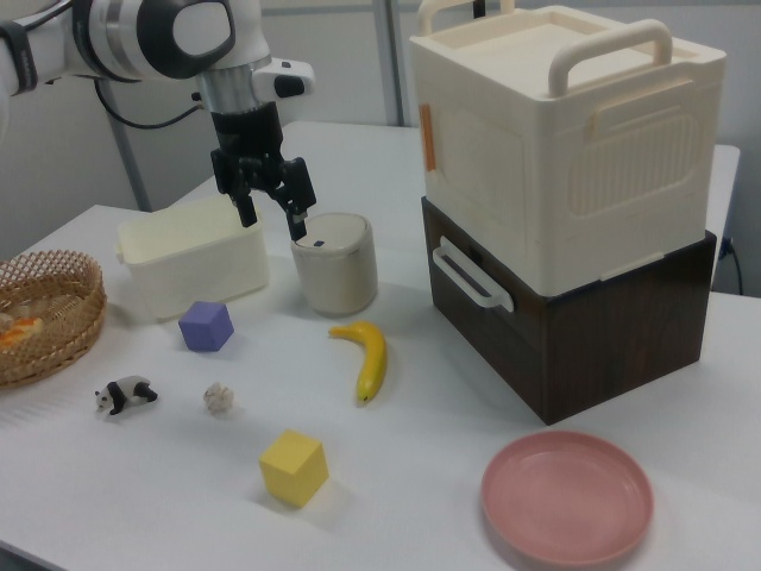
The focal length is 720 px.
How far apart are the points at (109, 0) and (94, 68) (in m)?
0.078
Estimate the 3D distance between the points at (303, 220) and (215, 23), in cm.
25.3
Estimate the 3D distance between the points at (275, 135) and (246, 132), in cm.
3.6
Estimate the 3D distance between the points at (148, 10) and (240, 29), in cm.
11.5
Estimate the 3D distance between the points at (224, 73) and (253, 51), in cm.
4.0
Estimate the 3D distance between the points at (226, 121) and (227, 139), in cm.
2.2
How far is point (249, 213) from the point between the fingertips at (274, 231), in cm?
4.6
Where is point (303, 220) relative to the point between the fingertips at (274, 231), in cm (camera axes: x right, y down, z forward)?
4.2, -1.0, -4.4
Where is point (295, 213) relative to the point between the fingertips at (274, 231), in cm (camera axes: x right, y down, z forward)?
3.4, -1.7, -5.7
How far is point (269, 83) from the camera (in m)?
0.792
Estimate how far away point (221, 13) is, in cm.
71.8
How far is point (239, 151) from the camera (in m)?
0.827
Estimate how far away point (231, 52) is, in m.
0.764
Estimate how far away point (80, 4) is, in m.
0.717
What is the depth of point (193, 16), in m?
0.691
